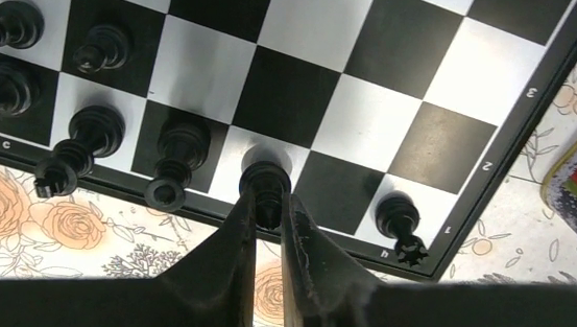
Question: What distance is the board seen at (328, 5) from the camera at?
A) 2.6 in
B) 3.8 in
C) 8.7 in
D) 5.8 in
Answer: D) 5.8 in

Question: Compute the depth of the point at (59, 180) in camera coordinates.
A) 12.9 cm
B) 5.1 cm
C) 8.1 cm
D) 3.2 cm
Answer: A) 12.9 cm

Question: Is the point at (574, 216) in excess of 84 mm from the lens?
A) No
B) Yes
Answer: B) Yes

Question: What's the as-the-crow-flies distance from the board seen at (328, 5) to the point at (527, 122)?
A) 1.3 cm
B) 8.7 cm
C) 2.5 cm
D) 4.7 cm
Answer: B) 8.7 cm

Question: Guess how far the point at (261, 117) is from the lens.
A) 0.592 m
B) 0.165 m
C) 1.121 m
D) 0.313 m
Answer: B) 0.165 m

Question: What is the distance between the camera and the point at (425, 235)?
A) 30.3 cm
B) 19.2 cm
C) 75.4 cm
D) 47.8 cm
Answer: B) 19.2 cm

